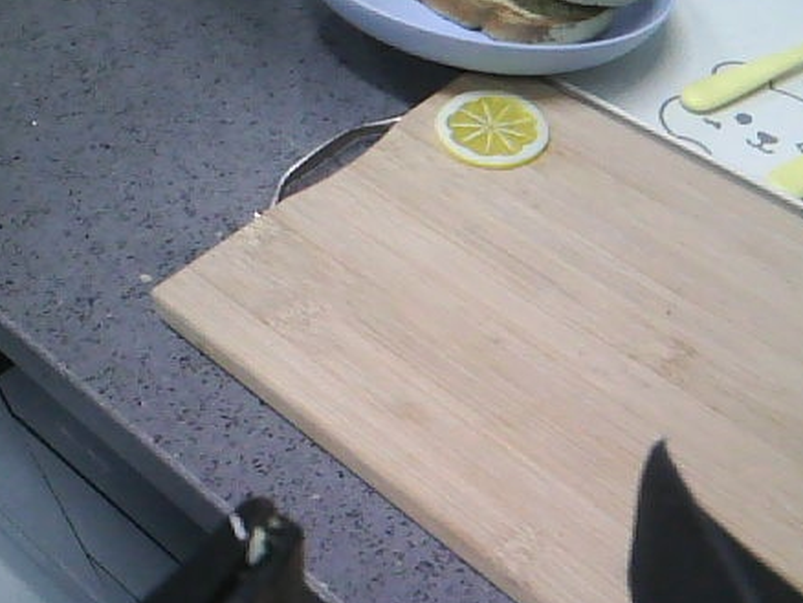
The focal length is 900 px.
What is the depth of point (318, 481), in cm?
34.6
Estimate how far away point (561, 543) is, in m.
0.319
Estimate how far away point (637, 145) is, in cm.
46.2
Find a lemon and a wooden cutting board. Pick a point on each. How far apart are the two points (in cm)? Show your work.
Lemon: pixel (492, 129), depth: about 45.7 cm
Wooden cutting board: pixel (488, 339), depth: about 37.5 cm
Difference across the image: about 10.4 cm
Depth difference = 45.7 - 37.5 = 8.2 cm
Distance = sqrt(difference across the image^2 + depth difference^2) = sqrt(10.4^2 + 8.2^2) = 13.2 cm
